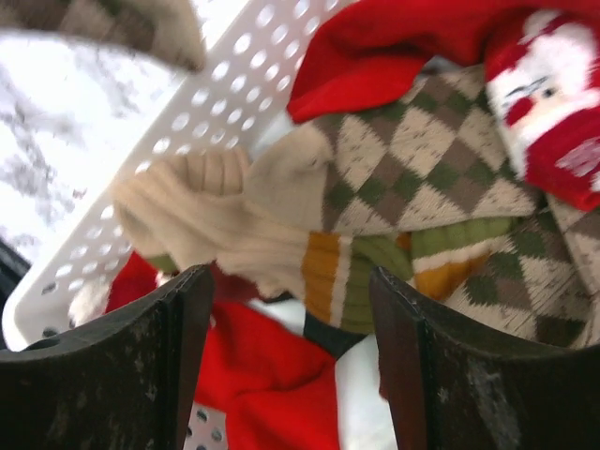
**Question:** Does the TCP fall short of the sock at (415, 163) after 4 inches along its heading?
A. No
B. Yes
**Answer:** A. No

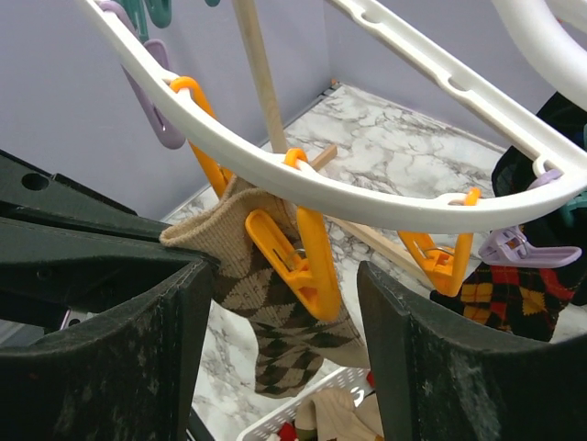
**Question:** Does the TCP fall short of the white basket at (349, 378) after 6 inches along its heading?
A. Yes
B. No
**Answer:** B. No

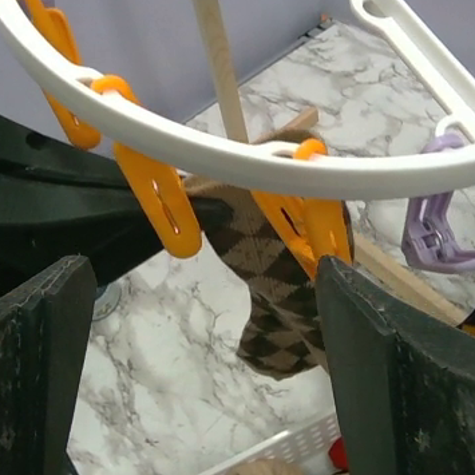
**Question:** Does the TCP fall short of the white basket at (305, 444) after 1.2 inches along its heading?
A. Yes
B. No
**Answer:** A. Yes

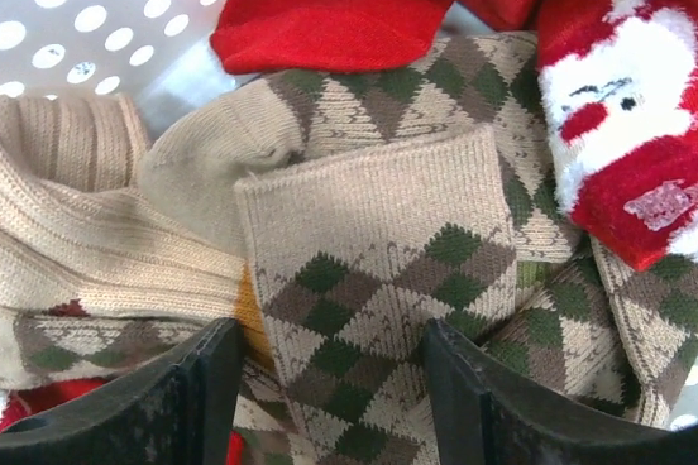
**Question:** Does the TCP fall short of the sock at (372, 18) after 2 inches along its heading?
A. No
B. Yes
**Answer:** B. Yes

